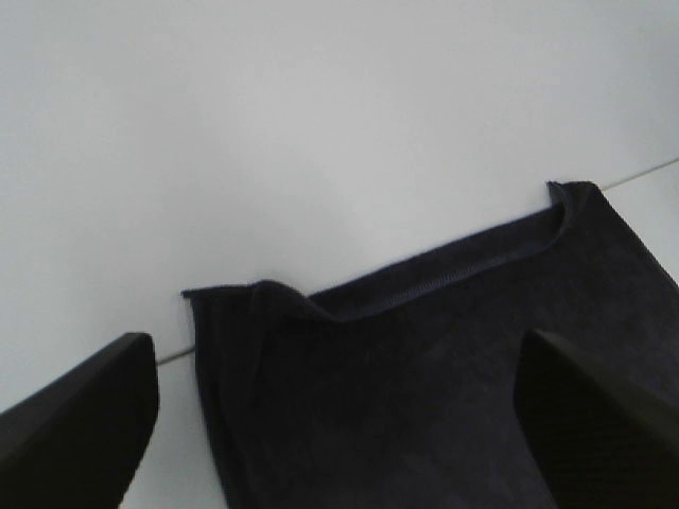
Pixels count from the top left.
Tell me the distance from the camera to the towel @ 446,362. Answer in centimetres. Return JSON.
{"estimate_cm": 32.5}
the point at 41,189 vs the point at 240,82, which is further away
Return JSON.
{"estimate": "point at 240,82"}
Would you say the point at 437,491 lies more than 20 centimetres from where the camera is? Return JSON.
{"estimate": true}
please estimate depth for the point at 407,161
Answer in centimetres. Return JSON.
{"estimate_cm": 38.0}
